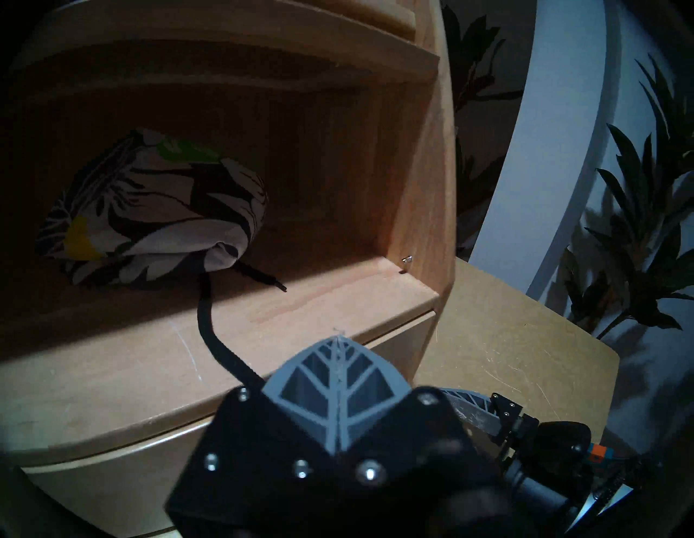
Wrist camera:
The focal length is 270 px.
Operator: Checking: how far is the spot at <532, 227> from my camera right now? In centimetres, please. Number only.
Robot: 70.1
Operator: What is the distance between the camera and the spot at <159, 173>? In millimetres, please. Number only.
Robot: 196
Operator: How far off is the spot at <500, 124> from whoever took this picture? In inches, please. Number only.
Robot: 40.7
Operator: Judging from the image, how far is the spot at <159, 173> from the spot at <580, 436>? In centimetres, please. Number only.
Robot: 35.1
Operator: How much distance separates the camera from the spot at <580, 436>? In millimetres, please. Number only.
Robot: 123
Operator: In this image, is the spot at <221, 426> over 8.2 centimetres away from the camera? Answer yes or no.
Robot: no
